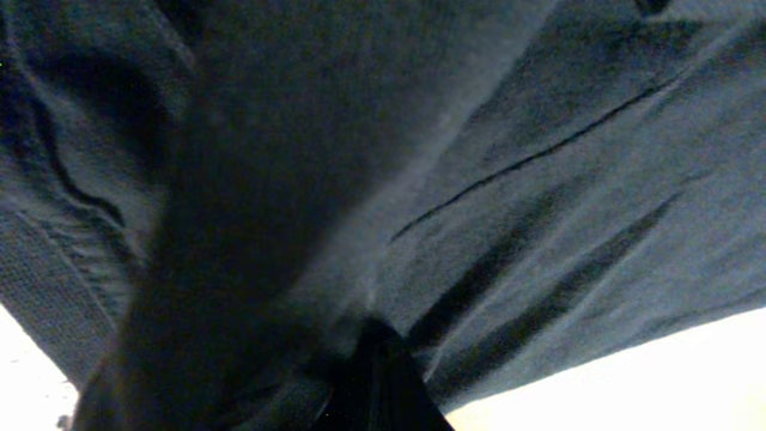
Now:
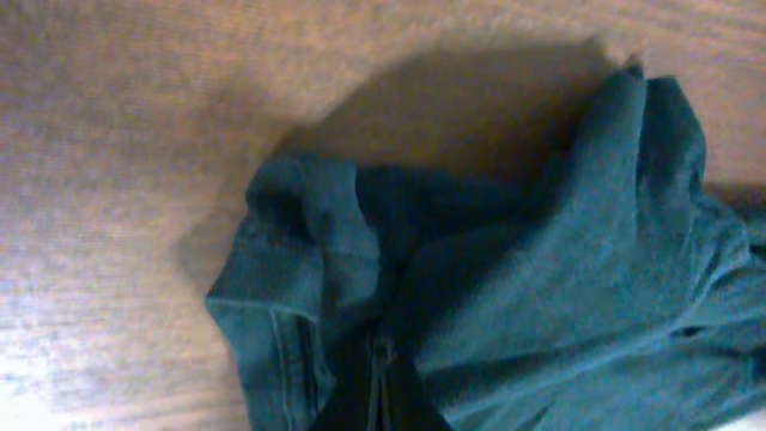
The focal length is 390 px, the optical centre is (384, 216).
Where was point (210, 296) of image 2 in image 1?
out of view
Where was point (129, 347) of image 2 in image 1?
out of view
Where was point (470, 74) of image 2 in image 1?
out of view
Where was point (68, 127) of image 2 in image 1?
out of view
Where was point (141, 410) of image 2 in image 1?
out of view
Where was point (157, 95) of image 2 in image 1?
out of view
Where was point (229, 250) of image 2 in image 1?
out of view
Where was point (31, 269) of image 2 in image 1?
out of view
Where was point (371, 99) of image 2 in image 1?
out of view
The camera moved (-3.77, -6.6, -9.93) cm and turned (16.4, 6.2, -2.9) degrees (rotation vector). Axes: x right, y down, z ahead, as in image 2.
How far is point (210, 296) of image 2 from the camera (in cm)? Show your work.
Same point in image 1: out of view, so can't triangulate
Depth by eye ~ 12.4 cm
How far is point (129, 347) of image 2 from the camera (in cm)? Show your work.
Same point in image 1: out of view, so can't triangulate
Depth by eye ~ 12.4 cm
